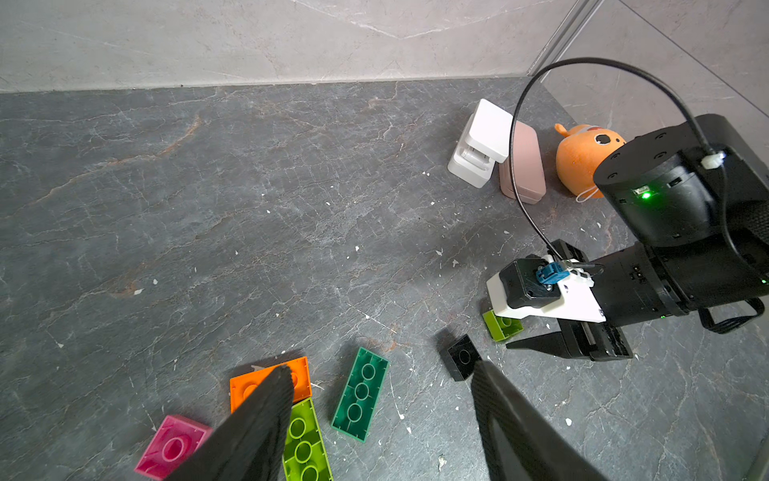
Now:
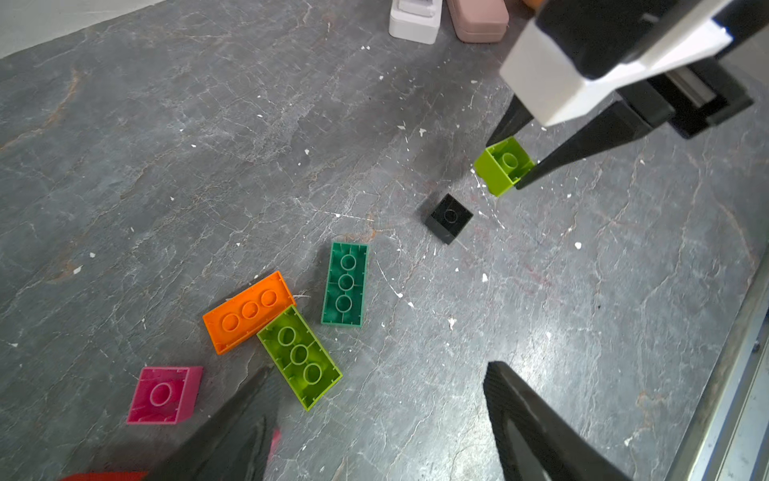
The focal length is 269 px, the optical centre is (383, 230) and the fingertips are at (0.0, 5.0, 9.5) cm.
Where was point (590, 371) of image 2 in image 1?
out of view
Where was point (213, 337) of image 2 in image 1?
[232, 403]
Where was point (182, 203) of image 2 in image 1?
[243, 260]
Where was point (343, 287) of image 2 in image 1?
[357, 395]
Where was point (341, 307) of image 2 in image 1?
[351, 415]
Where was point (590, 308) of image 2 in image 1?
out of view
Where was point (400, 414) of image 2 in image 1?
out of view
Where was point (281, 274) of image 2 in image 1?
[307, 360]
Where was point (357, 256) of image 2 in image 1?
[376, 368]
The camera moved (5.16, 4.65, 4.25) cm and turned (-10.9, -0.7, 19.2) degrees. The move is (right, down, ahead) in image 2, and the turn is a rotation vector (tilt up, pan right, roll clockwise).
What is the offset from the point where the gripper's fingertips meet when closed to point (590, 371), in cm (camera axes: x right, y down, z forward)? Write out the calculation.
Match in image 1: out of view, so can't triangulate
Depth by eye ≈ 23.4 cm
Right of the camera ≈ 18.0 cm
Down from the camera ≈ 11.5 cm
Offset = (right, down, depth) − fingertips = (18.0, 11.5, 23.4) − (0.0, 5.0, 9.5) = (18.0, 6.5, 13.9) cm
If I closed now, would that point be between the fingertips? no
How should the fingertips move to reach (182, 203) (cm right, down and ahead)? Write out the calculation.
Match in image 1: (243, 260)
Lens distortion: small
Corrected for the turn = (243, 260) rotated by (10.9, 0.7, -19.2) degrees = (258, 252)
Disparity in x = 258 − 182 = 76 px
Pixels from centre = 258 − 383 = -125 px
Depth = (focal length × move right − pixels from centre × move ahead) ÷ disparity = (269 × 5.16 − (-125) × 4.25) ÷ 76 = (1388.04 − (-531.25)) ÷ 76 = 1919.29 ÷ 76 = 25.3 cm
Right of the camera = (x − centre x) × depth ÷ focal length = (182 − 383) × 25.3 ÷ 269 = -18.9 cm
Down from the camera = (y − centre y) × depth ÷ focal length = (203 − 230) × 25.3 ÷ 269 = -2.5 cm
Offset = (right, down, depth) − fingertips = (-18.9, -2.5, 25.3) − (0.0, 5.0, 9.5) = (-18.9, -7.5, 15.8) cm
If I closed now, would that point be between the fingertips? no
